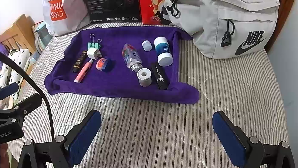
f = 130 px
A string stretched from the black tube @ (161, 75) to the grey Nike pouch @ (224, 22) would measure 0.190m.
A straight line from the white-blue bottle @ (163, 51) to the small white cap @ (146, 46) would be 0.059m long.
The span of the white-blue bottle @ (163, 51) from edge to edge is 0.034m.
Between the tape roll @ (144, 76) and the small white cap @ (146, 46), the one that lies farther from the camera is the small white cap.
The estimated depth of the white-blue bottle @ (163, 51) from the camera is 0.306m.
